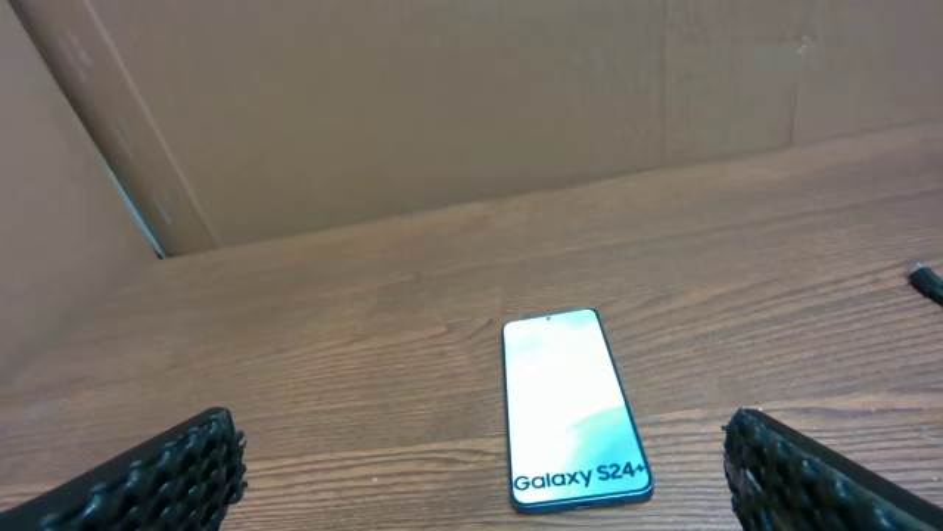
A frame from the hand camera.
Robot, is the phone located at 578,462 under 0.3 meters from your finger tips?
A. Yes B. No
A. Yes
